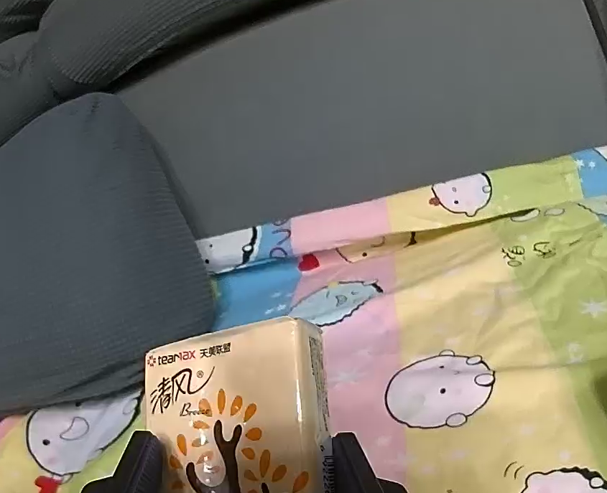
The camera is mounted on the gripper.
* **range to point (121, 339):** 401 millimeters
* **extra camera distance point (359, 85) compared to point (149, 257):** 74 millimeters
* **estimated depth of point (225, 240):** 571 millimeters
* **range to point (315, 316):** 441 millimeters
* **point (254, 466) distance from viewpoint:** 99 millimeters
* **camera-to-point (552, 122) distance:** 469 millimeters
